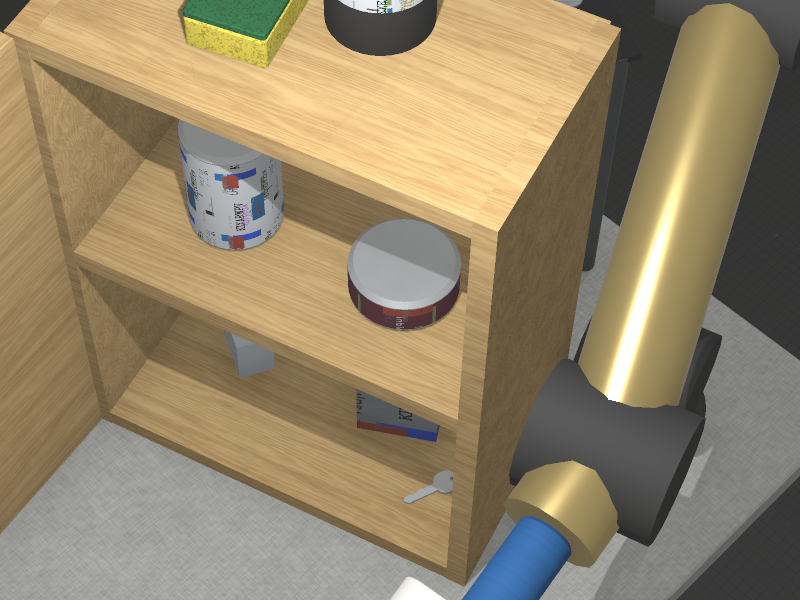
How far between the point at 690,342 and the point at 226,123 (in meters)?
0.336

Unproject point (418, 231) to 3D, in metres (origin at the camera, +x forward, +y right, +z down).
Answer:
(1.359, 0.014, -0.052)

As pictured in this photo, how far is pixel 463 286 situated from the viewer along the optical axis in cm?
137.3

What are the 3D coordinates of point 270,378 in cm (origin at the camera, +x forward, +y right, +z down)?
(160.1, -11.5, 7.0)

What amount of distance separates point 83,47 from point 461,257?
1.151ft

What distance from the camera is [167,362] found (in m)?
1.610

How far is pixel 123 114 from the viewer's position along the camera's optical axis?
1.373m

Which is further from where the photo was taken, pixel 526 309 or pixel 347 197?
pixel 347 197

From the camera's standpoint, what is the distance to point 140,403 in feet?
5.198

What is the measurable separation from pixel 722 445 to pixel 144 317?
0.520 metres

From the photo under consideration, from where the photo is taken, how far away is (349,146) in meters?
1.146

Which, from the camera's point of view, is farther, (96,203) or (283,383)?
(283,383)

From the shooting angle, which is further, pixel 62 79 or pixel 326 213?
pixel 326 213

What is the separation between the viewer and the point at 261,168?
51.94 inches

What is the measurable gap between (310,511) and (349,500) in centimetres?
3.6

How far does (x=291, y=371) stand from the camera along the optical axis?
160.6 cm

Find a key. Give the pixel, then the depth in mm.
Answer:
[437, 485], 1537 mm

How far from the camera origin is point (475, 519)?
4.682ft
